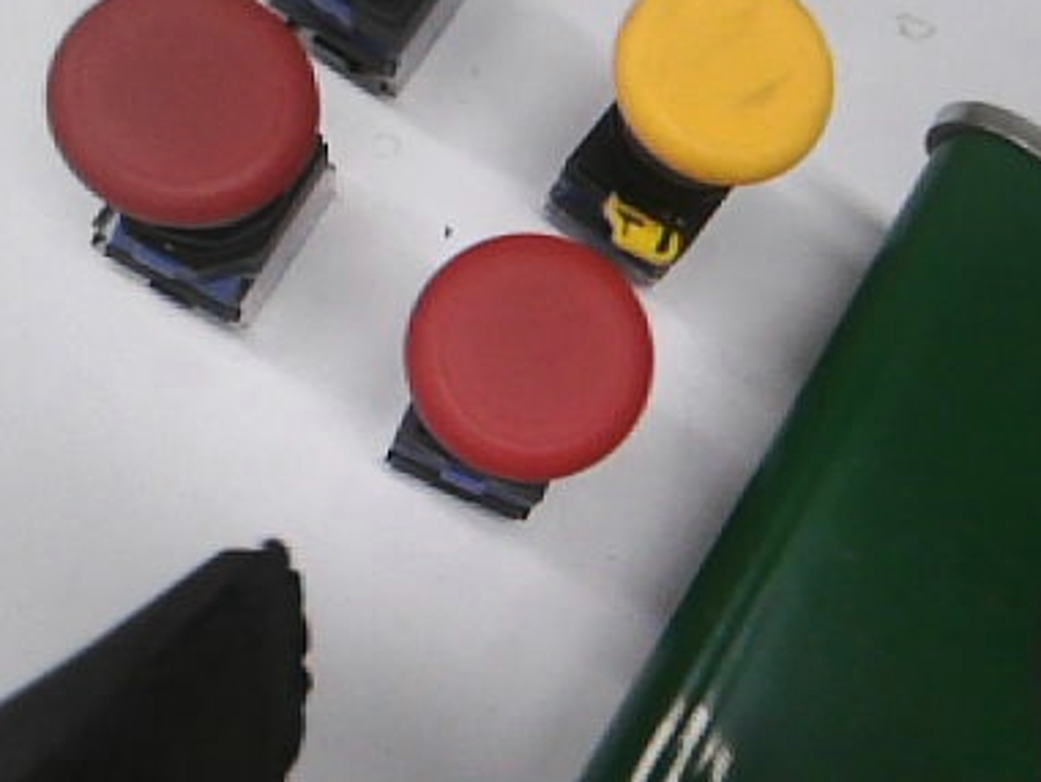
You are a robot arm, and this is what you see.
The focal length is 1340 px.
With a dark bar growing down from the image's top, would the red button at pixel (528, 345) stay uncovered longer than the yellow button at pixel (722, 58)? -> Yes
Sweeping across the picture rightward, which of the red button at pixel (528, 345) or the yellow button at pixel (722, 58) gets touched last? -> The yellow button
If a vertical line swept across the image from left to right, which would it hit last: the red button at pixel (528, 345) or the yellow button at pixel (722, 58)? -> The yellow button
